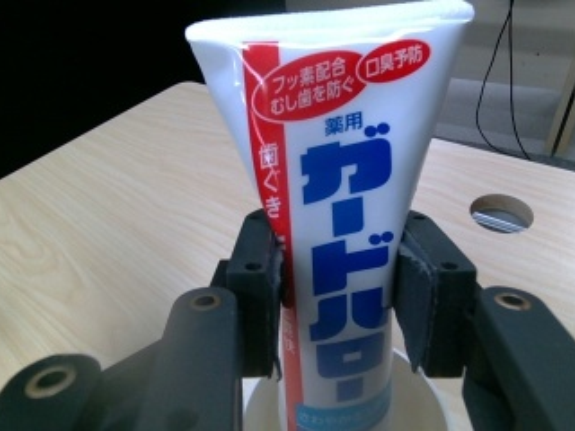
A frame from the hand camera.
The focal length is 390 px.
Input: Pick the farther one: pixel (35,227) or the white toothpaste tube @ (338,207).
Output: pixel (35,227)
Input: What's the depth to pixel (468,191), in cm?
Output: around 36 centimetres
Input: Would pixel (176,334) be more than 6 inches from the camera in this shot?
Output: no
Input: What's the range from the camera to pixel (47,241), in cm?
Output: around 41 centimetres
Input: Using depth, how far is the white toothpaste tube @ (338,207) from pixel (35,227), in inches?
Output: around 18 inches
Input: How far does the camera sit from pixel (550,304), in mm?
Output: around 262 millimetres
